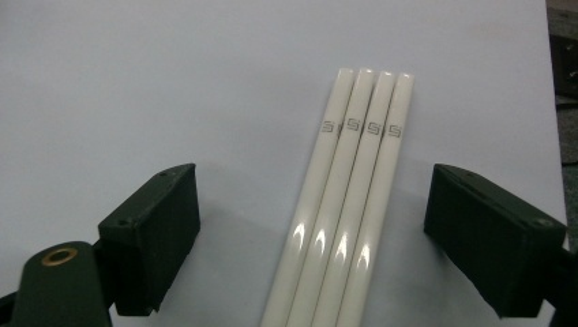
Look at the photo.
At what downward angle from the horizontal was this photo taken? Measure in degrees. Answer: 62 degrees
